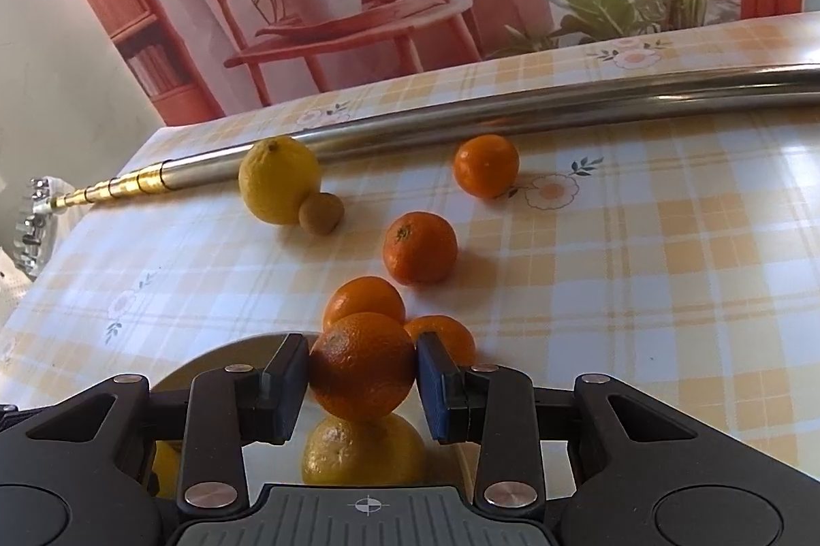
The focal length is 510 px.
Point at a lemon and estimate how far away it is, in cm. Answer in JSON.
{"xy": [277, 173], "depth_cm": 31.7}
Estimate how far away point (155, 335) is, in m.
0.33
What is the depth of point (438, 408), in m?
0.10
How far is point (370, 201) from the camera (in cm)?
33.8
